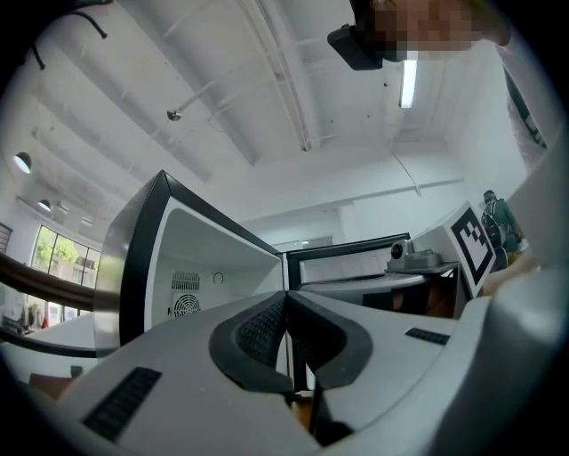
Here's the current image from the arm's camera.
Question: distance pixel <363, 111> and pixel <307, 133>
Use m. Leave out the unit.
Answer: 1.341

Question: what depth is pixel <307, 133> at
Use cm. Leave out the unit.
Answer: 259.4

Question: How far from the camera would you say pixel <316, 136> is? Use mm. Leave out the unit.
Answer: 2656

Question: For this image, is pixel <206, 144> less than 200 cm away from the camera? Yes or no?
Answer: no

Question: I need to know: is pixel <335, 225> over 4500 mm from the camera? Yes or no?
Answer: no

